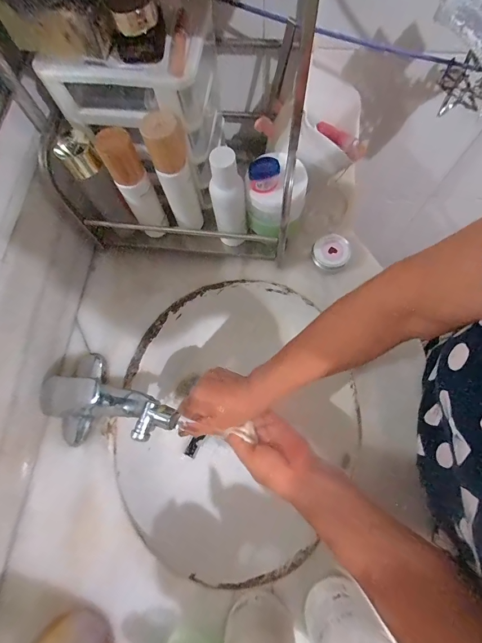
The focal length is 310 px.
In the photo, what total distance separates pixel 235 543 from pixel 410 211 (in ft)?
2.212

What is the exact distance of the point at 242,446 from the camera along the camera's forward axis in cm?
39.3

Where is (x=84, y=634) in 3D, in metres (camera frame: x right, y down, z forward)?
(-0.185, 0.370, 0.372)

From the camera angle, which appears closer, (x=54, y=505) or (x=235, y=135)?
(x=54, y=505)

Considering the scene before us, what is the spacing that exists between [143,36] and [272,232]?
23.7 cm

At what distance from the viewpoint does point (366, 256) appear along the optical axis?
1.578 feet

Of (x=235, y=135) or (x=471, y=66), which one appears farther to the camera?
(x=235, y=135)

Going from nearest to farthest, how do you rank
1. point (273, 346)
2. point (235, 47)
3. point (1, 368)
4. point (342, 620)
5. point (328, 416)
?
point (342, 620), point (1, 368), point (235, 47), point (328, 416), point (273, 346)

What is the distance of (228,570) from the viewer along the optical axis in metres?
0.431

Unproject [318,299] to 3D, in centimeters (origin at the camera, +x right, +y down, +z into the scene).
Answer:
(12.3, -3.4, 49.5)

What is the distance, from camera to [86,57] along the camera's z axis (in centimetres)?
31.4

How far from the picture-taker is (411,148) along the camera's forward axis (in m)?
0.505

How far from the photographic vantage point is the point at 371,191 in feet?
2.017

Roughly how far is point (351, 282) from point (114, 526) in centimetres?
47.8

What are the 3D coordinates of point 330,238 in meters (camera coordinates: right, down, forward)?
(0.135, -0.125, 0.474)

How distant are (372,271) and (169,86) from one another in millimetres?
354

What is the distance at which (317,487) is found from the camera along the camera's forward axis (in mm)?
340

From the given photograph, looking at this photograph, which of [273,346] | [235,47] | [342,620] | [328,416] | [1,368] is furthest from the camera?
[273,346]

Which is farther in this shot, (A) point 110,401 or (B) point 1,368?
(A) point 110,401

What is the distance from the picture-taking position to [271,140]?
0.444 metres

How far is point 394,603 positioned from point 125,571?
0.315 meters

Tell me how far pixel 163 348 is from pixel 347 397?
1.071 feet

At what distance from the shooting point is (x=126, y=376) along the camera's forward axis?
1.580ft
